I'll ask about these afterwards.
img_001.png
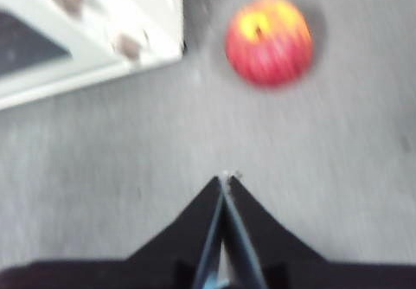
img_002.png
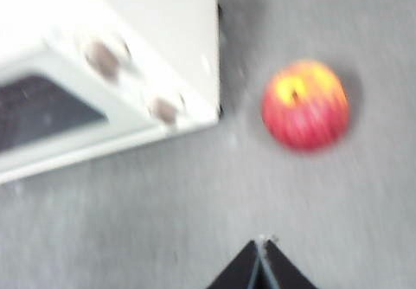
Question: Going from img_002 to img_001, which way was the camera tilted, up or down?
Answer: Down

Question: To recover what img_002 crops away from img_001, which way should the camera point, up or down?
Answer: Down

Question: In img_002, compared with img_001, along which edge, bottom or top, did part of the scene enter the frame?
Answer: Top

